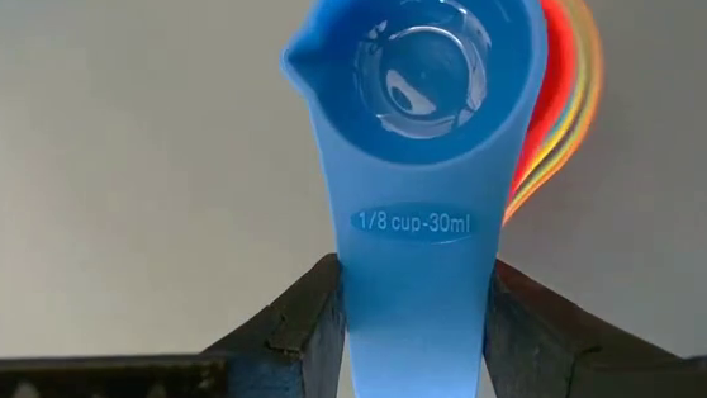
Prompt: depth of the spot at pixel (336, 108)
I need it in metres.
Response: 0.090

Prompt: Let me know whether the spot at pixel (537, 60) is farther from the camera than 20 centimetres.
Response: no

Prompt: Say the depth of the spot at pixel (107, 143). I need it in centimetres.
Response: 26.2

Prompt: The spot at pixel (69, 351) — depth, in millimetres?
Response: 280

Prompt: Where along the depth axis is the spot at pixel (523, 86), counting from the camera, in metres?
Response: 0.084

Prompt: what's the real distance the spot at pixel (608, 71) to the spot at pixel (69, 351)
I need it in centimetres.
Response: 35.1

